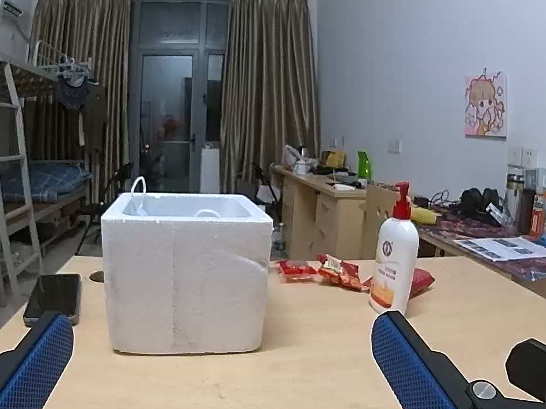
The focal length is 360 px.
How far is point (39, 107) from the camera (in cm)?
359.4
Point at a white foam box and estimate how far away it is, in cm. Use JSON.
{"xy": [184, 266], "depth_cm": 36.1}
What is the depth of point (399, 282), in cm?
45.2
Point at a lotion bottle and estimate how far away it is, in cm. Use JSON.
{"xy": [397, 246], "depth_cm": 45.2}
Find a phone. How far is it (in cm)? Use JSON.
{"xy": [56, 293], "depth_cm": 49.3}
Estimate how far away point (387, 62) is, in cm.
220.4
